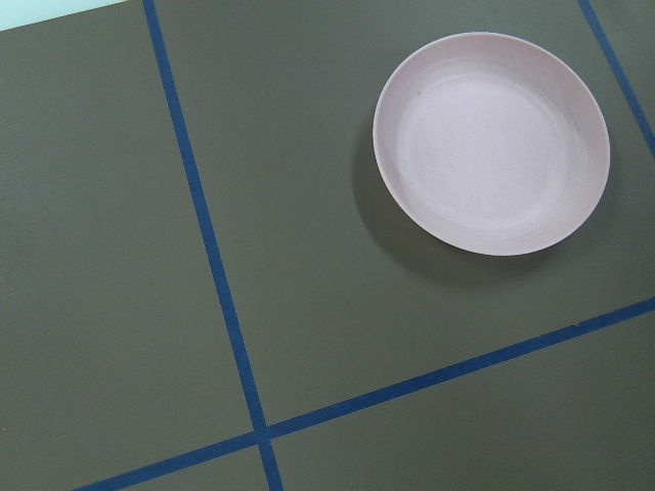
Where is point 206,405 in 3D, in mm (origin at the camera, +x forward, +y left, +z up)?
(365, 93, -122)

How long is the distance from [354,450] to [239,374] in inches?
4.15

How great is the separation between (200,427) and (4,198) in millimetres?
247

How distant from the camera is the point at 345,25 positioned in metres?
0.441

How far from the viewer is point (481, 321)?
15.26 inches

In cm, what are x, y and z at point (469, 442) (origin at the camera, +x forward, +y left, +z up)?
(36.8, -11.0, -15.1)

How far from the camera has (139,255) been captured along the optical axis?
1.269 feet

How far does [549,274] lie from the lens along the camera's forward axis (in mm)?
398

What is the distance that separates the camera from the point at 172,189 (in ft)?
1.311

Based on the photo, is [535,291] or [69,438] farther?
[535,291]

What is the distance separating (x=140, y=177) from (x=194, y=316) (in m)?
0.127

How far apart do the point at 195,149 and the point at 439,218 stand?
0.215 metres

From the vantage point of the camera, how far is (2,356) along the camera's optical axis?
365 mm

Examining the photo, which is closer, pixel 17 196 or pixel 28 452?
pixel 28 452

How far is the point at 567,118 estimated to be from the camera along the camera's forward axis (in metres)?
0.419

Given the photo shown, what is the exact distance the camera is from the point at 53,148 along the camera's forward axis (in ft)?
1.320

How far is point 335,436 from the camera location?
36.4cm

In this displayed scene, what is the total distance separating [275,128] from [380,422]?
0.260 m

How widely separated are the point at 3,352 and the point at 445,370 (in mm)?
345

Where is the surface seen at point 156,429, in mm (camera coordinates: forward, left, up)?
(360, 130, -138)
